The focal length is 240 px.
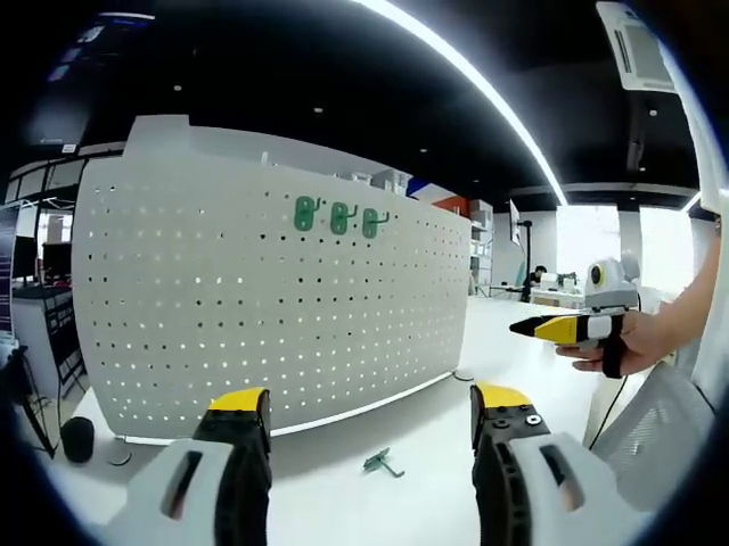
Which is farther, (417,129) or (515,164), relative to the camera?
(515,164)

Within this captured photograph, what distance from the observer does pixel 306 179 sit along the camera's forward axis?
28.4 cm

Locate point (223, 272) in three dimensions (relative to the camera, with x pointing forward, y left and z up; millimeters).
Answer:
(237, 162, 6)

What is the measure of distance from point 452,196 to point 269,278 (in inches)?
193.61

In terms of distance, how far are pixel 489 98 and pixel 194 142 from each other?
10.241 feet

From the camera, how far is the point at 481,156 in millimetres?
3144

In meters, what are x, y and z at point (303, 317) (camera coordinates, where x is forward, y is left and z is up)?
(0.301, 0.083, -0.052)

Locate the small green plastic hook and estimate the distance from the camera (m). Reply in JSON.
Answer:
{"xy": [382, 462], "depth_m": 0.244}

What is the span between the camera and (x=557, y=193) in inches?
139.59

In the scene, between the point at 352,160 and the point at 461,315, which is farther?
the point at 352,160

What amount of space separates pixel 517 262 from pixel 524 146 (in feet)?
9.03

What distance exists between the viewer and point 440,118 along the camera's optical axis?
237.1cm

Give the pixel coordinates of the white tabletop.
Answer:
(343, 501)

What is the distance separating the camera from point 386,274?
1.235 feet

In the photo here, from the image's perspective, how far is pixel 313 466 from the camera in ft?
0.76

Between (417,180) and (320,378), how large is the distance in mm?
4166

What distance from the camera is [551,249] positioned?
4.32 meters

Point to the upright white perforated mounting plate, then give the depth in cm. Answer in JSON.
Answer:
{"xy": [262, 302], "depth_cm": 26.8}

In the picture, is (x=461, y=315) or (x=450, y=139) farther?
(x=450, y=139)

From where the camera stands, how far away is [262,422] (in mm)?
79
